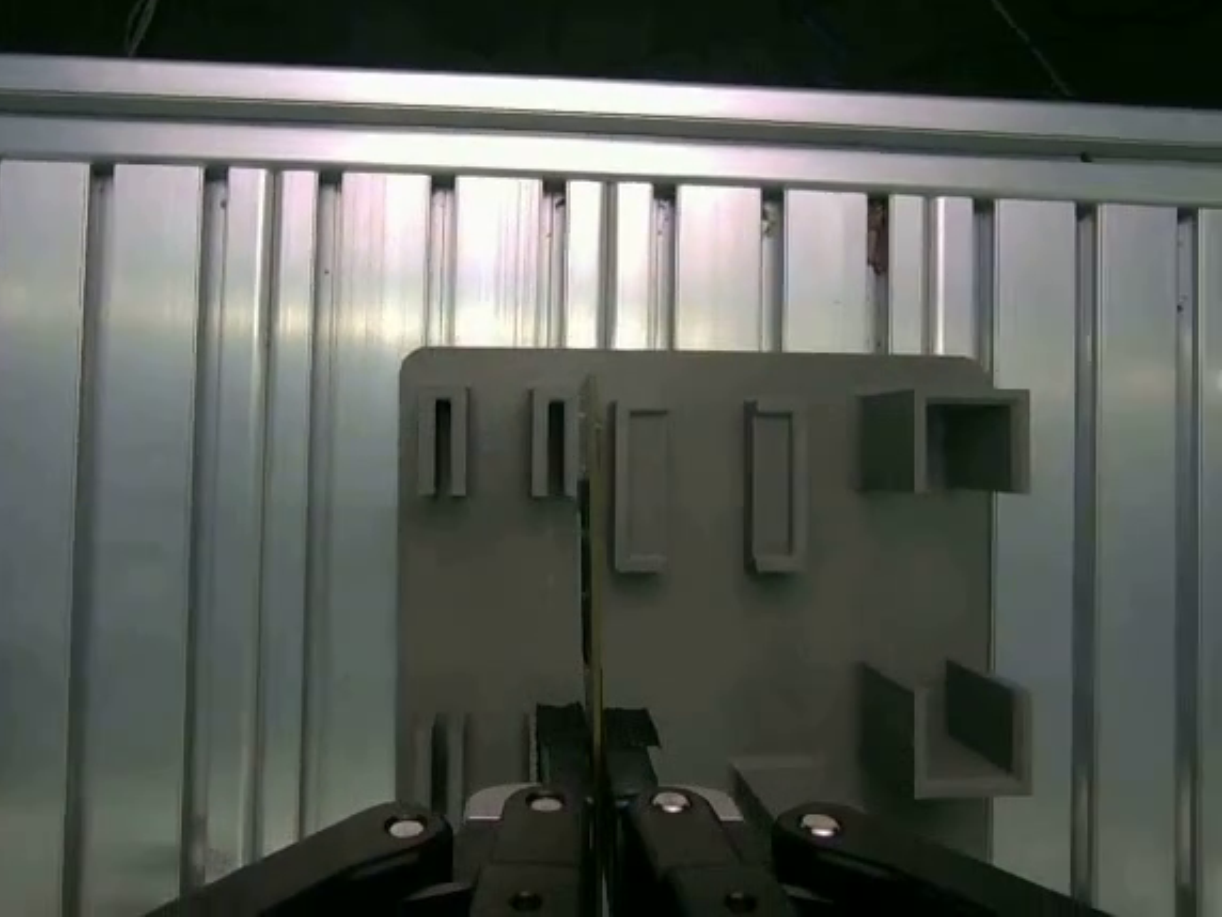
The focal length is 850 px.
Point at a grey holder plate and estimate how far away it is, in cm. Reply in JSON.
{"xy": [797, 595], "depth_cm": 29.4}
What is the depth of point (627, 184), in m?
0.305
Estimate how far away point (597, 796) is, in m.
0.129
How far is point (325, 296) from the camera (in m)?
0.301
